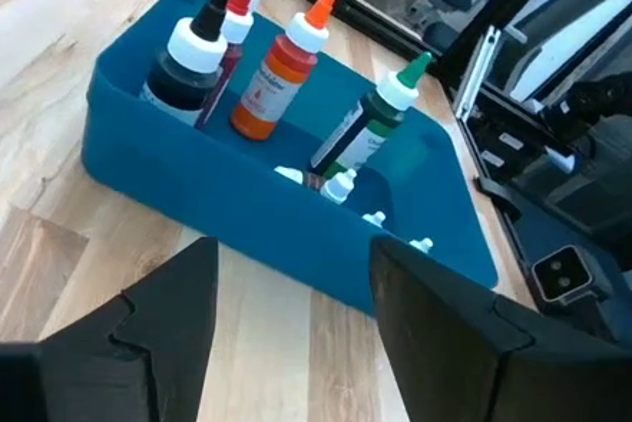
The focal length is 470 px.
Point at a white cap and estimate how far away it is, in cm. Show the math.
Pixel: (197, 52)
Edges: (171, 34), (221, 59)
Apparent span = sqrt((221 - 171)**2 + (59 - 34)**2) = 56 px
Real span ~ 2.7 cm
Distance from the camera = focal length * real span / apparent span = 470 * 2.7 / 56 = 22.7 cm
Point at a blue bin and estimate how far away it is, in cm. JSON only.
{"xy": [197, 172], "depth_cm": 24.4}
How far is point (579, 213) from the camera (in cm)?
160.8
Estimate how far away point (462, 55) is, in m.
0.724
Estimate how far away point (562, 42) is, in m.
2.382
